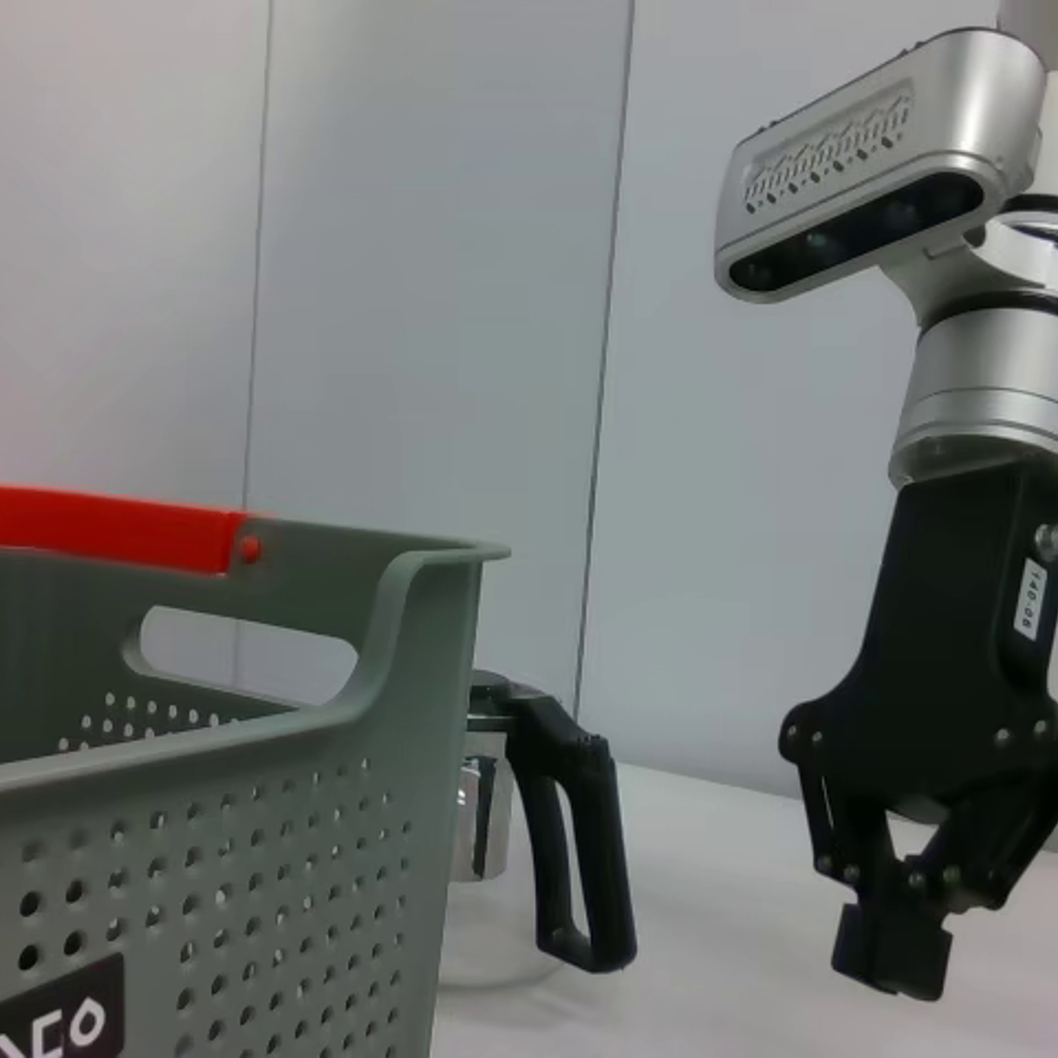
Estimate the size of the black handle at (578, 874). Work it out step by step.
True span ≈ 10.8 cm
Edge pixels: (551, 699), (594, 973)
Span in pixels = sqrt((594 - 551)^2 + (973 - 699)^2) = 277 px
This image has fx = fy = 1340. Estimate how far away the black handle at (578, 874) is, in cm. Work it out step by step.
Depth = focal length * true span / span in pixels = 1340 * 10.8 / 277 = 52.2 cm
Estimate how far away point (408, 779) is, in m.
0.35
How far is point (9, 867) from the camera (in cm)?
24.9
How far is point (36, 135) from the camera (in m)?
0.55
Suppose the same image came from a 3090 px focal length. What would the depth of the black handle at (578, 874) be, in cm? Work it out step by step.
Depth = focal length * true span / span in pixels = 3090 * 10.8 / 277 = 120.5 cm
